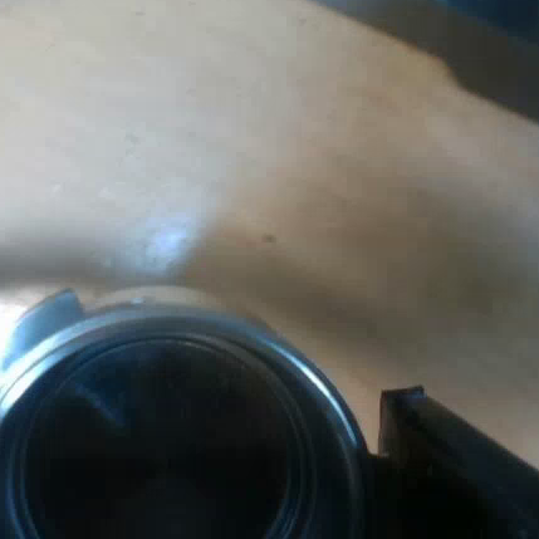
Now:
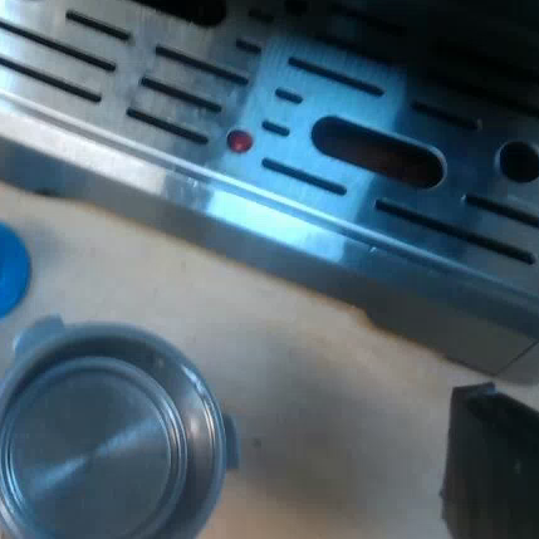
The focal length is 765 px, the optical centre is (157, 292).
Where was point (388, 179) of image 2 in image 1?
out of view
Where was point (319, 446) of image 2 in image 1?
[353, 253]
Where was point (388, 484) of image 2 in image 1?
[443, 310]
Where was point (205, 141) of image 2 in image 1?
out of view
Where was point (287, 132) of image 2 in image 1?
out of view
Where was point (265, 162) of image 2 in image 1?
out of view
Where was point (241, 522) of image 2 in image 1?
hidden
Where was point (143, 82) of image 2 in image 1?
out of view
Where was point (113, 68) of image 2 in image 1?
out of view
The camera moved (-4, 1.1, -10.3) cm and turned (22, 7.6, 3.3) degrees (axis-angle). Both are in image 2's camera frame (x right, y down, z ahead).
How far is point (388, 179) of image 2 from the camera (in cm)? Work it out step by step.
Match in image 1: out of view, so can't triangulate
Depth ≈ 31.2 cm
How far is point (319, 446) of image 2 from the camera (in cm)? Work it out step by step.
Match in image 1: (353, 253)
Lens distortion: small
Corrected for the turn = (353, 253) rotated by (-22, -7.6, -3.3) degrees = (260, 545)
Disparity in y = 545 − 446 = 99 px
Pixels from centre = 545 − 292 = 253 px
Depth = (focal length × move down − pixels from centre × move ahead) / disparity = (765 × 1.1 − 253 × (-10.3)) / 99 = (841.5 − (-2605.9)) / 99 = 3447.4 / 99 = 34.8 cm
